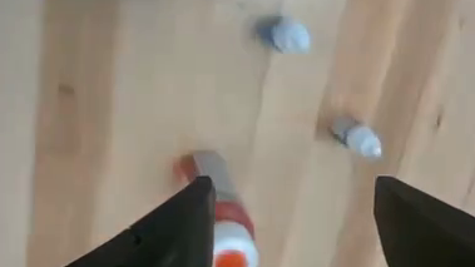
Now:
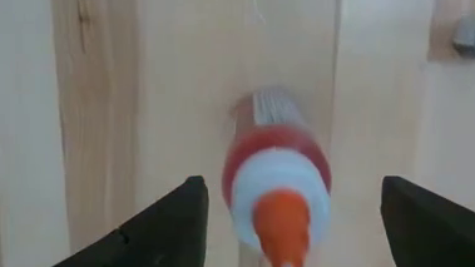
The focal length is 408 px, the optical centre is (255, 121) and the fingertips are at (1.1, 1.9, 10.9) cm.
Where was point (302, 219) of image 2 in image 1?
out of view
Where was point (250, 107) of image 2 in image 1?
[191, 163]
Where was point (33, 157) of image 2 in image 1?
[1, 196]
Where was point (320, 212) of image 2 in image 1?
[251, 258]
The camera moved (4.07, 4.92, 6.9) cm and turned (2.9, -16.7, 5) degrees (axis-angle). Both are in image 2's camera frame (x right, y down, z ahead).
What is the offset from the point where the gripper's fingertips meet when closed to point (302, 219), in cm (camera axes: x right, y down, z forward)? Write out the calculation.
In image 1: out of view, so can't triangulate
Depth by eye ≈ 9.4 cm
Right of the camera = (x - centre x) * depth / focal length = (302 - 255) * 9.4 / 408 = 1.1 cm
Down from the camera = (y - centre y) * depth / focal length = (219 - 121) * 9.4 / 408 = 2.3 cm
Offset = (right, down, depth) - fingertips = (1.1, 2.3, 9.4) - (1.1, 1.9, 10.9) = (0.0, 0.4, -1.5) cm
Is that point where the fingertips would close? yes
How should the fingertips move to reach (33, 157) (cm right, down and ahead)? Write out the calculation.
In image 1: (1, 196)
Lens distortion: small
With the camera's turn undone = (1, 196) rotated by (-2.9, 16.7, -5) degrees = (149, 222)
Shift in x = 149 - 33 = 116 px
Pixels from centre = 149 - 255 = -106 px
Depth = (focal length * move right - pixels from centre * move ahead) / shift = (408 * 4.07 - (-106) * 6.9) / 116 = (1660.56 - (-731.4)) / 116 = 2391.96 / 116 = 20.6 cm
Right of the camera ≈ -11.4 cm
Down from the camera ≈ 1.8 cm
Offset = (right, down, depth) - fingertips = (-11.4, 1.8, 20.6) - (1.1, 1.9, 10.9) = (-12.5, -0.1, 9.7) cm
Is that point where the fingertips would close? no
